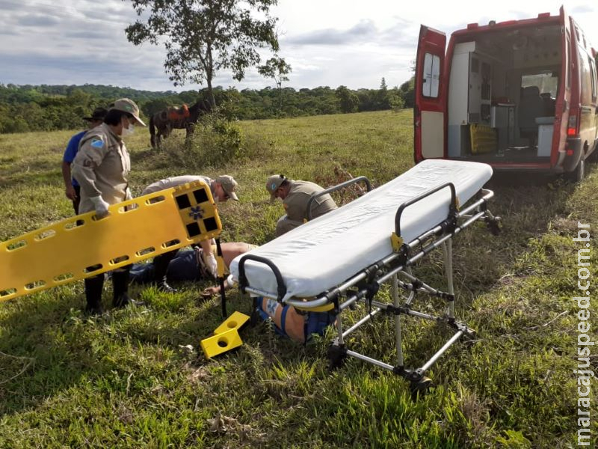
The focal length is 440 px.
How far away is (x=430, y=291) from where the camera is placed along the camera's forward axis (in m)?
3.37

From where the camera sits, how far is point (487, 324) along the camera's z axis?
3381 millimetres

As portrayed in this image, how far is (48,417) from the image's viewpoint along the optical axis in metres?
2.74

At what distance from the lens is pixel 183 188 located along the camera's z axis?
3672 millimetres

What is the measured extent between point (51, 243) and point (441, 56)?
6.19 m

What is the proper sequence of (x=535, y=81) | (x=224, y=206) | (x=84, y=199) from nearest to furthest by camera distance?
(x=84, y=199), (x=224, y=206), (x=535, y=81)

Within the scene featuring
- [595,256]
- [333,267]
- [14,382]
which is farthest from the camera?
[595,256]

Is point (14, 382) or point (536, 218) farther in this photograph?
point (536, 218)

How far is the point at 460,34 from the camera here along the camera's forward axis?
6.90m

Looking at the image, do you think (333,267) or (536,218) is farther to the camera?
(536,218)

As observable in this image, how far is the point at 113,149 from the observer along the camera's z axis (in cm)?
372

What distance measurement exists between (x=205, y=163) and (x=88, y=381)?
8091mm

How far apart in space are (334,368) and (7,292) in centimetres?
356

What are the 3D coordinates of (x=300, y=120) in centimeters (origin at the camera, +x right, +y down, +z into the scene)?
(7, -646, 2739)

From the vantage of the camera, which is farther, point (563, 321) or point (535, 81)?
point (535, 81)

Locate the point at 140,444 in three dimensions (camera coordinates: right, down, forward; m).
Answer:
(-0.90, 1.25, 2.49)

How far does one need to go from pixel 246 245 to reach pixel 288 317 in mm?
1578

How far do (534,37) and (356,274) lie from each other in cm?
789

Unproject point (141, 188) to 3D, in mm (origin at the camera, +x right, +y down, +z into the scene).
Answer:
(-3108, -716, 8664)

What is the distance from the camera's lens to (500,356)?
295 cm

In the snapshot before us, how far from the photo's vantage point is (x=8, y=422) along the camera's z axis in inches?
107

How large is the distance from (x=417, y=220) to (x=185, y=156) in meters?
9.13

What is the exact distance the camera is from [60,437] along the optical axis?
258 cm
